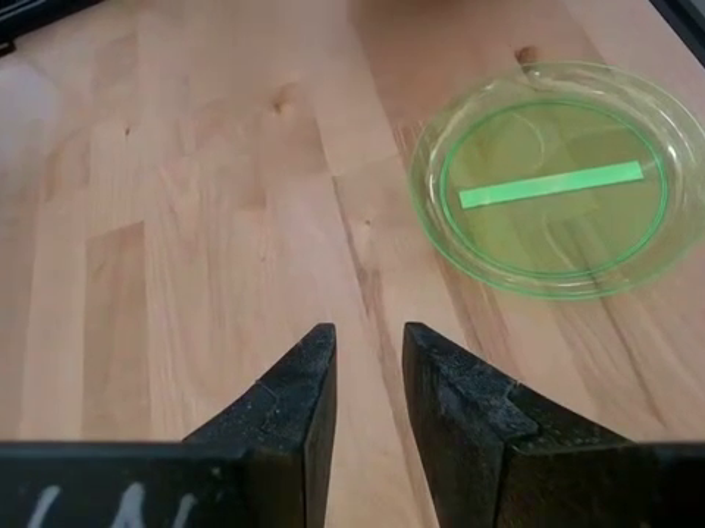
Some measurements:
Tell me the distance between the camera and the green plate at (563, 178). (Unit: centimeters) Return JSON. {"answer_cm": 27.3}
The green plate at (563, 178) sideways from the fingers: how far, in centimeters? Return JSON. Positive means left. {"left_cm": -12.5}
